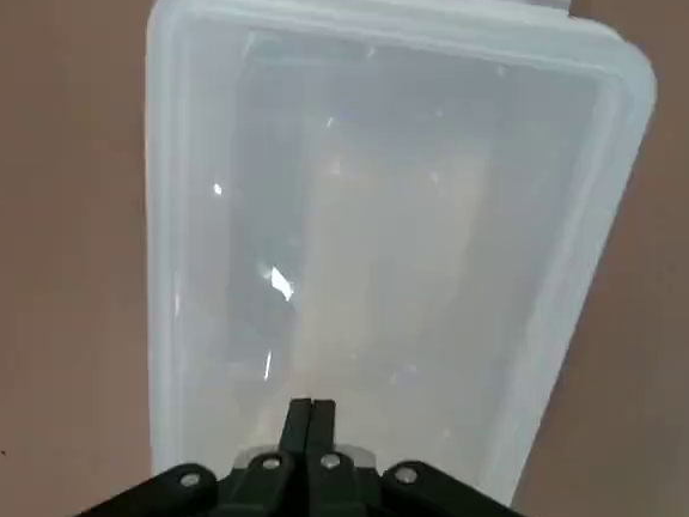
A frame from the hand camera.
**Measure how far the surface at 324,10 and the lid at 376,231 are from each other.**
It comes to 0.135 m.

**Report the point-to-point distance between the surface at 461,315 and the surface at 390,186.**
Roughly 0.091 m in a straight line.

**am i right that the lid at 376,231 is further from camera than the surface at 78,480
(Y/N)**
N

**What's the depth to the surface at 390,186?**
I'd estimate 0.254 m.

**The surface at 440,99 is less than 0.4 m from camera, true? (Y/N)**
Y

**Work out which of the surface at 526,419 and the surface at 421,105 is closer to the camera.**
Pretty sure it's the surface at 421,105.

